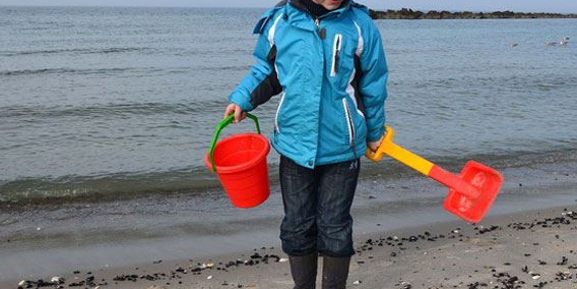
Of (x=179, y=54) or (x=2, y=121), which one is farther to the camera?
(x=179, y=54)

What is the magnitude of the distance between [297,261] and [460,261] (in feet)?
5.73

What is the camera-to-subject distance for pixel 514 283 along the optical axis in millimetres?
4223

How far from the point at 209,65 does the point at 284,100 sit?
20730mm

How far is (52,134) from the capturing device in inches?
451

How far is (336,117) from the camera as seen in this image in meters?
3.31

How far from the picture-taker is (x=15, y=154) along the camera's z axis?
9.96 m

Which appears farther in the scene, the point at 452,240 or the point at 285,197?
the point at 452,240

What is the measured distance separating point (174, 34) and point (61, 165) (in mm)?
36182

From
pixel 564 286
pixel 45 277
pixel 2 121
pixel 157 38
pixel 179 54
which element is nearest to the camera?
pixel 564 286

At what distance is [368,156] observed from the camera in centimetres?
360

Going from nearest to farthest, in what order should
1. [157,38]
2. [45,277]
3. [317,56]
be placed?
[317,56], [45,277], [157,38]

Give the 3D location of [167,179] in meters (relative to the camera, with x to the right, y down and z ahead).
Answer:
(-1.58, 0.46, 8.49)

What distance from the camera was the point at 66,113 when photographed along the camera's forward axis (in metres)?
13.7

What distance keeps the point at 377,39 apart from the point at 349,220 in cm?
101

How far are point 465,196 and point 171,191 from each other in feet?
16.6

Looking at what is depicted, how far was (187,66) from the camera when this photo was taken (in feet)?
76.3

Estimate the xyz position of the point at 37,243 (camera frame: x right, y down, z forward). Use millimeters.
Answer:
(-2254, 890, 5930)

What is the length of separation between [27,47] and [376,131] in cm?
2966

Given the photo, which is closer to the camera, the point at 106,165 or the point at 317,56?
the point at 317,56

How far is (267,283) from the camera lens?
15.0ft

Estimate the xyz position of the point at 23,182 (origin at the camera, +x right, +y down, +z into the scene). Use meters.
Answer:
(-3.32, 0.48, 8.31)

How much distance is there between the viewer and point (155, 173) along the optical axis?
28.8ft
